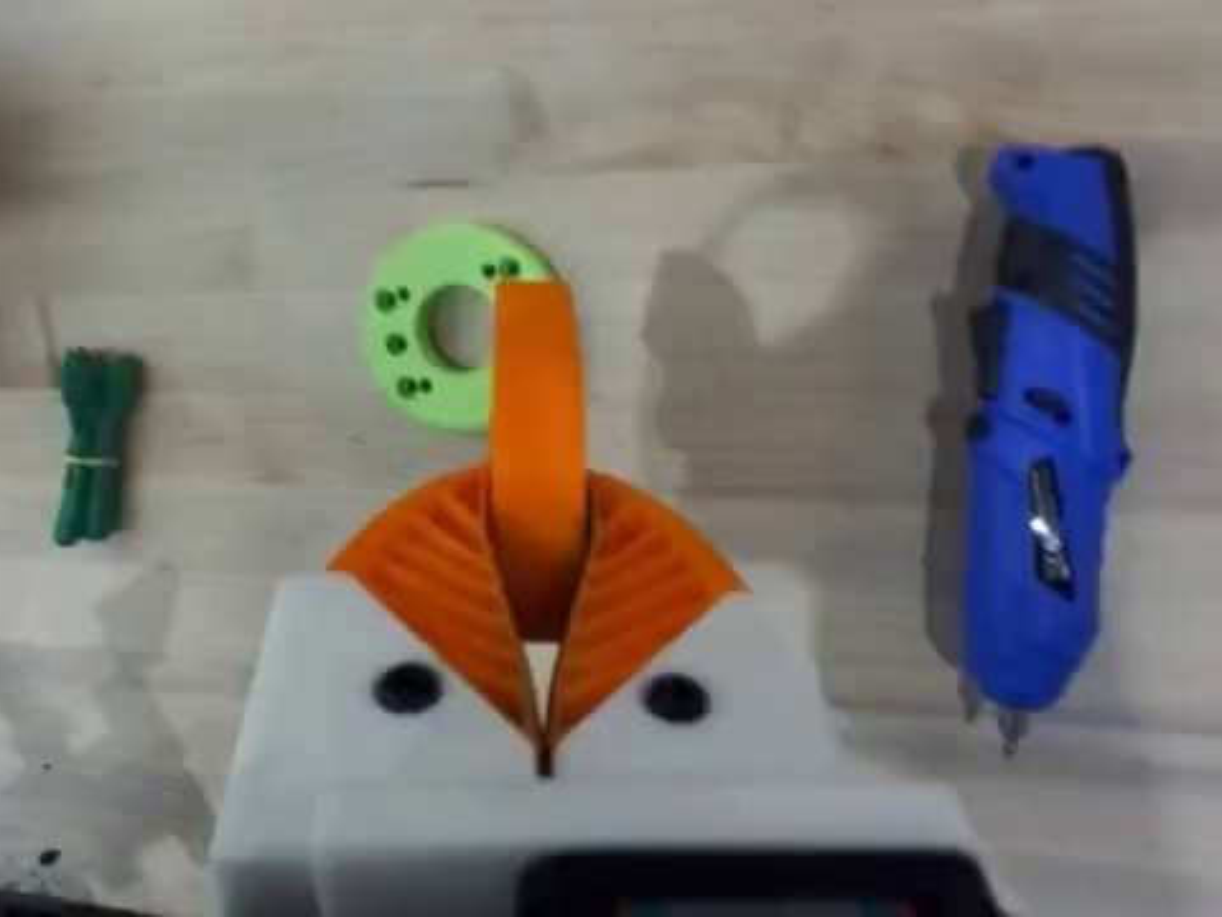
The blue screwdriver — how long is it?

8.0 inches

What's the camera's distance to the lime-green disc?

15.6 inches

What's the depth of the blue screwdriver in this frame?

12.9 inches

